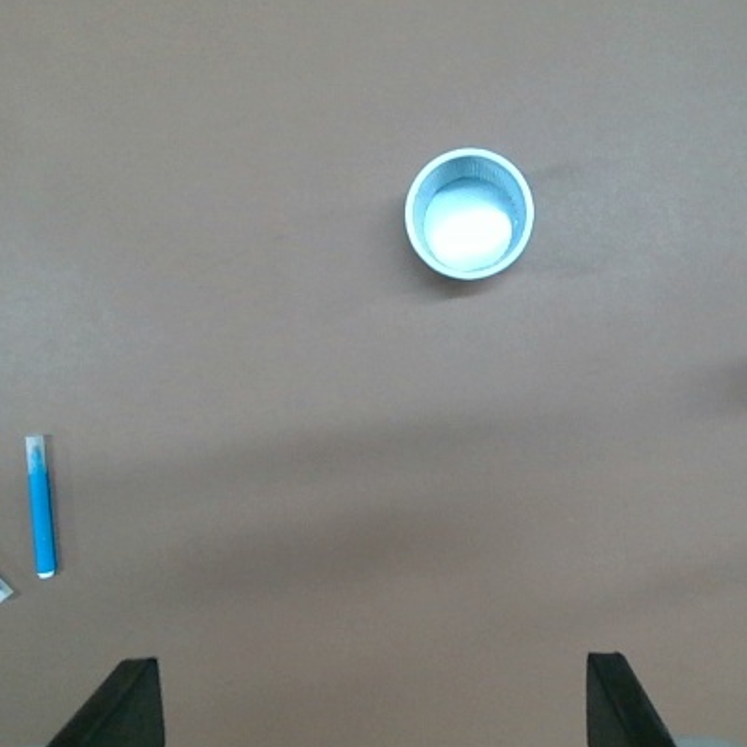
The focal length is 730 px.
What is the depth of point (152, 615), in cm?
66.7
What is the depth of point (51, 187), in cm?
62.2
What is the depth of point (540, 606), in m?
0.638
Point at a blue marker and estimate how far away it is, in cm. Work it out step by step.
Location: (38, 467)
Edges: (35, 435), (47, 578)
Apparent size = √((47 − 35)² + (578 − 435)²) = 144 px
True size ≈ 13.3 cm
Distance = focal length × true size ÷ apparent size = 730 × 13.3 ÷ 144 = 67.4 cm
